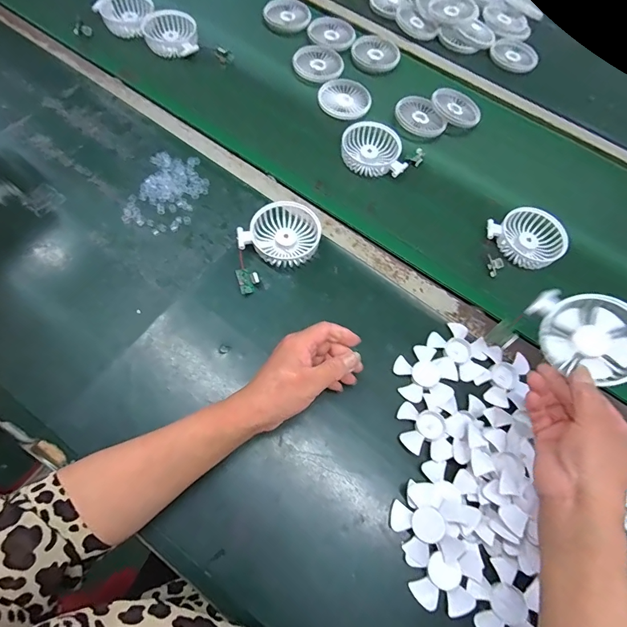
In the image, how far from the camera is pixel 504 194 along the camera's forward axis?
59.1 centimetres

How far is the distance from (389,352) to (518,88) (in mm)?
593

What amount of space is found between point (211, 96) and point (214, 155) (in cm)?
20.9

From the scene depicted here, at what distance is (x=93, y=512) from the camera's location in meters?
0.327

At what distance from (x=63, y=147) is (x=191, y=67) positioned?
275 millimetres

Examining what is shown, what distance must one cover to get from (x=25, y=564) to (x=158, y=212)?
400 millimetres

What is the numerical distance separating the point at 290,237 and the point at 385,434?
27.4 centimetres

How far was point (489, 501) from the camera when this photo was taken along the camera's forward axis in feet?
1.253

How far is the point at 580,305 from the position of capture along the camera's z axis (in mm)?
396

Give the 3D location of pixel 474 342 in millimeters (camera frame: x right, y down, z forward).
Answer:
(199, 36, 466)

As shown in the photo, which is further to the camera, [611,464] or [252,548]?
[252,548]

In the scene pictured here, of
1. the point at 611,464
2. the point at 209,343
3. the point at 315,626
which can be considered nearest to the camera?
the point at 611,464

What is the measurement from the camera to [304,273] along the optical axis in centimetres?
50.0

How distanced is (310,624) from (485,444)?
0.246m

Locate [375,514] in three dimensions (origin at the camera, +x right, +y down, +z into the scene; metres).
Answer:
(0.066, 0.211, 0.395)

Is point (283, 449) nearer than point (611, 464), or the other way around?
point (611, 464)

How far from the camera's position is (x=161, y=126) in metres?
0.572

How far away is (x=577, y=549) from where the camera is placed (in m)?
0.282

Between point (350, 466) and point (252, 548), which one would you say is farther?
point (350, 466)

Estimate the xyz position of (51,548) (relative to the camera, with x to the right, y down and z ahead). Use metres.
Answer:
(-0.207, 0.186, 0.297)

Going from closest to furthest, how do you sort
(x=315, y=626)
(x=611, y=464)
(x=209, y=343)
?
(x=611, y=464)
(x=315, y=626)
(x=209, y=343)

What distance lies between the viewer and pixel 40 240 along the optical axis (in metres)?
0.497

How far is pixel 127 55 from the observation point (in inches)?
26.40
